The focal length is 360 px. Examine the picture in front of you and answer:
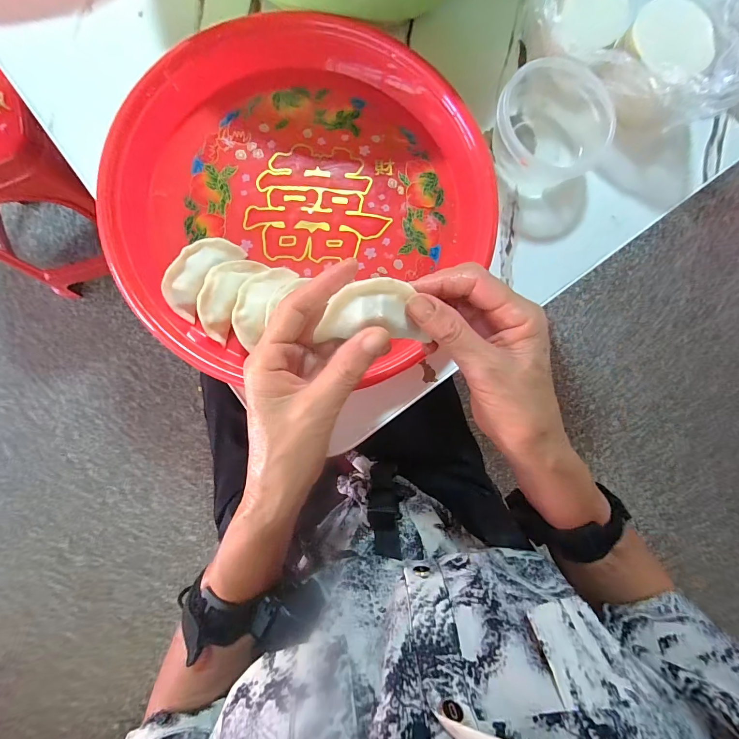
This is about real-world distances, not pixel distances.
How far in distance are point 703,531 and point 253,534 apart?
4.112ft

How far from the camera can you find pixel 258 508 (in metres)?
0.214

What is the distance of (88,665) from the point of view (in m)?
0.902

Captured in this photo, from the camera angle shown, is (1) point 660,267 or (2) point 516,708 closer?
(2) point 516,708

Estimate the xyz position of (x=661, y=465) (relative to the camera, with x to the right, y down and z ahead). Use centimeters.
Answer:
(80.1, 26.3, 98.1)

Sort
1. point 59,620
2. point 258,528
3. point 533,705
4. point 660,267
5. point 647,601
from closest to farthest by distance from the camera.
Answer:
1. point 533,705
2. point 258,528
3. point 647,601
4. point 59,620
5. point 660,267

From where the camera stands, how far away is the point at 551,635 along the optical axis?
0.600 ft

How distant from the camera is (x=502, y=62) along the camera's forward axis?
0.349 metres

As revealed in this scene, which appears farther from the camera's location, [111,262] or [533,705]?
[111,262]

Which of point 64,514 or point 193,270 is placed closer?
point 193,270

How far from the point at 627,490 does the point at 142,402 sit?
1.321 metres

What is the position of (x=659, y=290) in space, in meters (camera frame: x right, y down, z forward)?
(0.820, -0.223, 1.010)

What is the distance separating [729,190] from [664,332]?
0.427 metres

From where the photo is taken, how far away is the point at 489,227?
0.307 m

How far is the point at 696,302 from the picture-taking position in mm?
1010

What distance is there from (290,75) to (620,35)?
292mm

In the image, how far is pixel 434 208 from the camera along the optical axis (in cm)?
33.2

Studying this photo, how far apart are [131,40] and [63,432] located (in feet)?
3.061

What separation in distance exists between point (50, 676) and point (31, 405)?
676 millimetres

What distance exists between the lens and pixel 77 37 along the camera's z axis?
310 millimetres

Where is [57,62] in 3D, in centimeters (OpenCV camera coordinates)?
(-26.8, -26.4, 30.7)

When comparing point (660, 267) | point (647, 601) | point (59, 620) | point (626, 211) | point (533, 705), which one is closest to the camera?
point (533, 705)

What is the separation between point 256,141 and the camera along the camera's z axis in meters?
0.320
